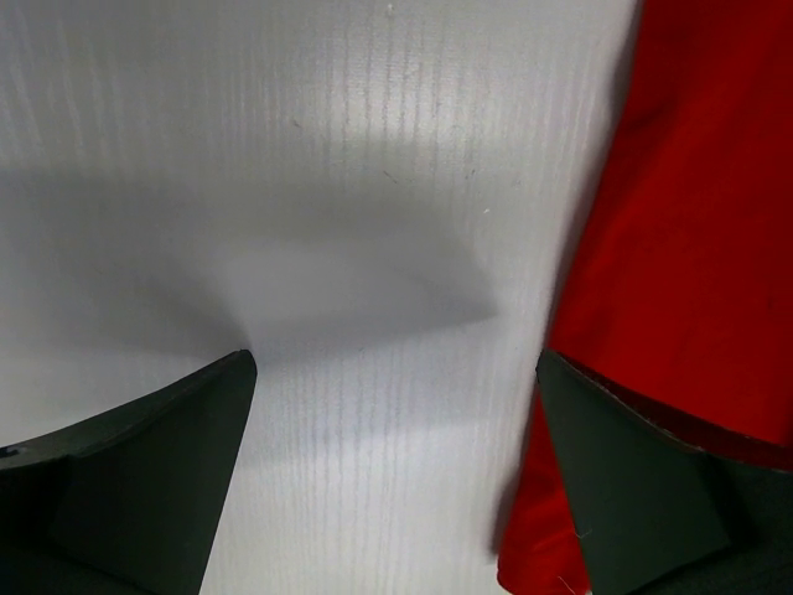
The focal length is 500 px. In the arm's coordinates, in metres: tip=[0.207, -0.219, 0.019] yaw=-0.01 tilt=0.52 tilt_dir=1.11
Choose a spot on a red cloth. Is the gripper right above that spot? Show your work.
Red cloth: pixel (675, 306)
Going straight down, the gripper lands at: (370, 339)
Offset right in the image: about 0.112 m
Offset up in the image: about 0.003 m
Image right, in the arm's axes = (cos(yaw), sin(yaw)) = (cos(-0.01), sin(-0.01)) = (1.000, -0.010)
Image up, in the arm's axes = (-sin(yaw), cos(yaw)) = (0.010, 1.000)
Move = offset right * image right + offset up * image up = 0.112 * (1.000, -0.010) + 0.003 * (0.010, 1.000) = (0.112, 0.002) m
New position = tip + move = (0.207, -0.219) + (0.112, 0.002) = (0.319, -0.217) m
Length of the move = sqrt(0.112^2 + 0.002^2) = 0.112 m
Lined up (within 0.02 m)? 0.112 >= 0.02, so no
